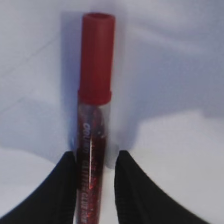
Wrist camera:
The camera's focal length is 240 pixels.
Work out how much the end effector should move sideways and vertically to point at the red glitter glue tube located at column 93, row 122.
=> left by 0.0 inches, then up by 1.0 inches
